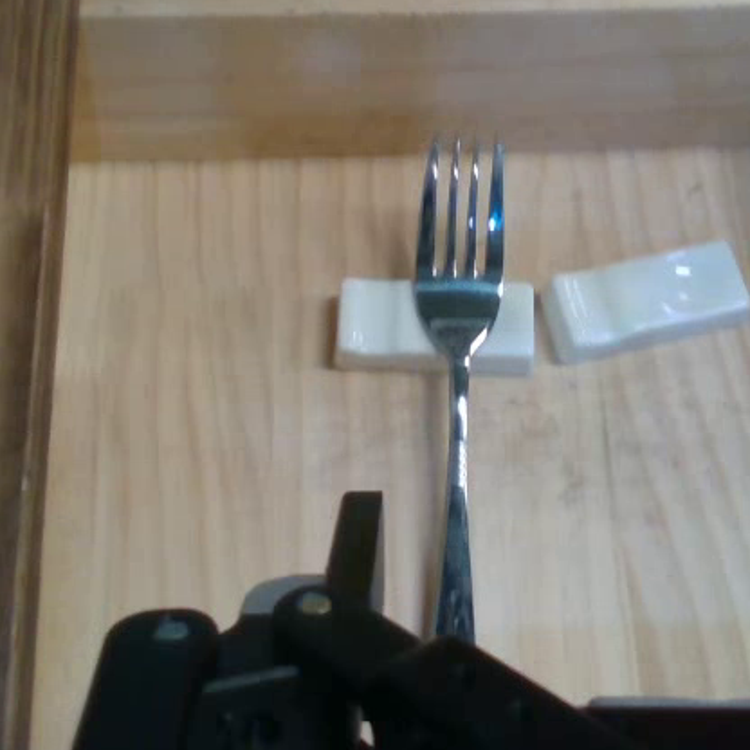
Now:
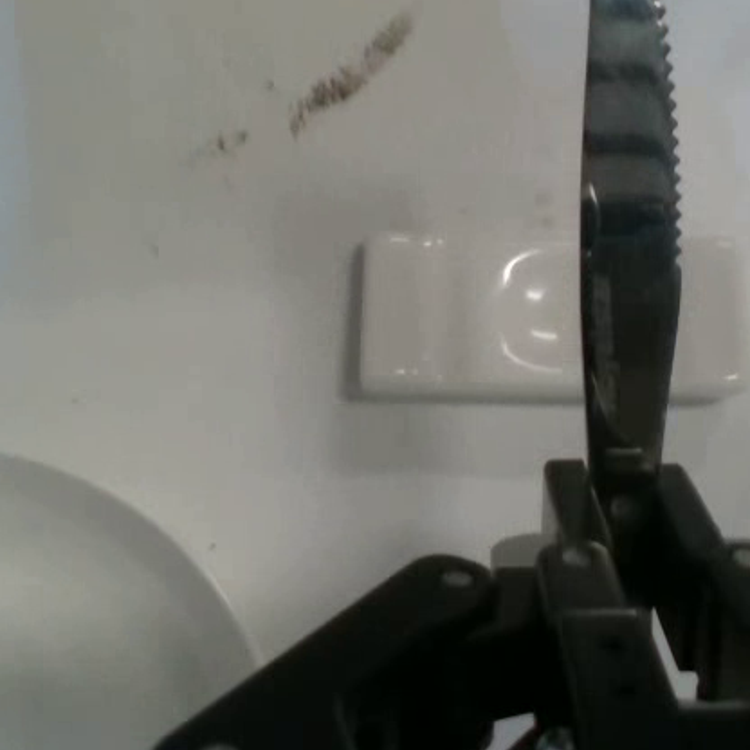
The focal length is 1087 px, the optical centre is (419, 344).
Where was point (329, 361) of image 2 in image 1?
out of view
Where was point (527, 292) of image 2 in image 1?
out of view
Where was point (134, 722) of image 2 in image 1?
out of view
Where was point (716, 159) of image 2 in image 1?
out of view
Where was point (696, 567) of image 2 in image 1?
on the gripper
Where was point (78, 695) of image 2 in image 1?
out of view
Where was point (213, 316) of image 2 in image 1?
out of view
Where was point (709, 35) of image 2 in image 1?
out of view
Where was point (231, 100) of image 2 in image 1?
out of view
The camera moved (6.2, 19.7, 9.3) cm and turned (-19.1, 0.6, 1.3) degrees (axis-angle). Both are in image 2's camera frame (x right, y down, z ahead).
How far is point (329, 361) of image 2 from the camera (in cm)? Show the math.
Same point in image 1: out of view, so can't triangulate
Estimated depth ≈ 30.5 cm
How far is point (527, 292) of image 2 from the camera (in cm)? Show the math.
Same point in image 1: out of view, so can't triangulate
Estimated depth ≈ 29.5 cm
